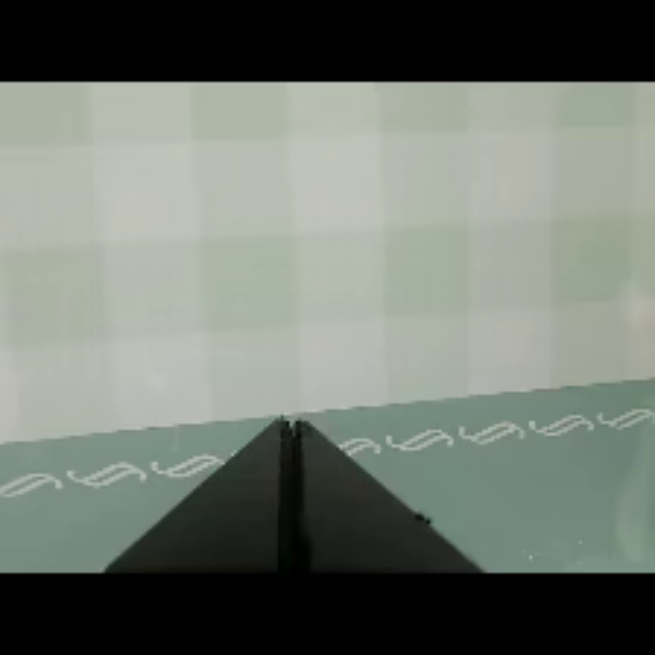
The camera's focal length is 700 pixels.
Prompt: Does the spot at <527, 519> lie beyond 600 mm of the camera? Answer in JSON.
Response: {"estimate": false}

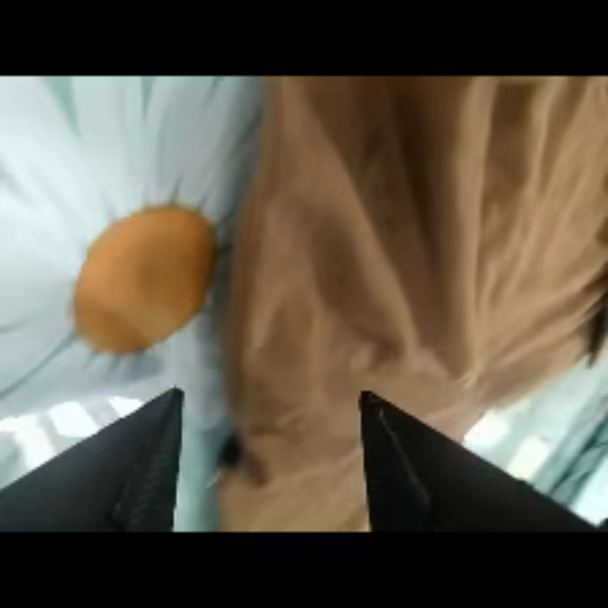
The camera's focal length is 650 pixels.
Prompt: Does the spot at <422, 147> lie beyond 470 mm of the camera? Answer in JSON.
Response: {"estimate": false}

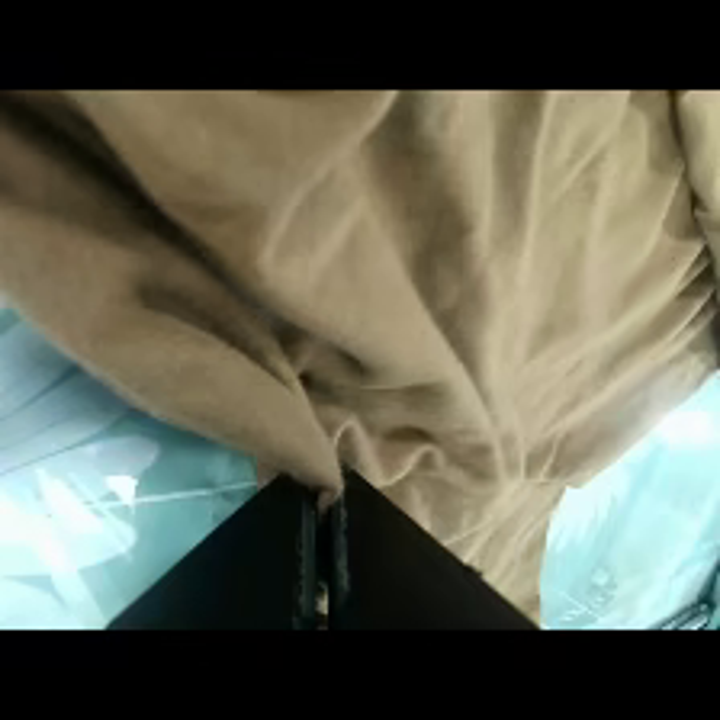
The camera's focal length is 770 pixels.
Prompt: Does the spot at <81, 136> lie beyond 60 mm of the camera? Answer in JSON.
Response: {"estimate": true}

